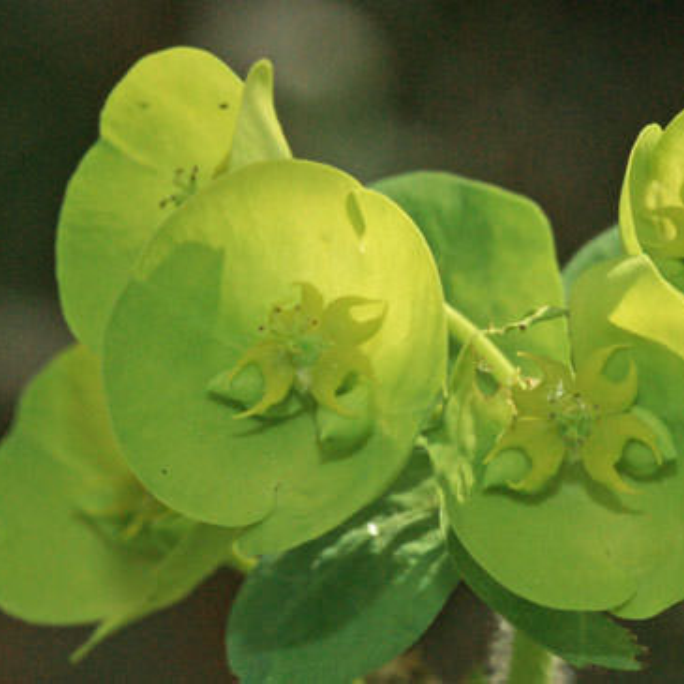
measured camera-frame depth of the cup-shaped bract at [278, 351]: 10.3 centimetres
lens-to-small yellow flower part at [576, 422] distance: 10.1 centimetres
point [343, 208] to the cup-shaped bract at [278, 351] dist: 0.9 centimetres
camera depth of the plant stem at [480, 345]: 10.1 centimetres
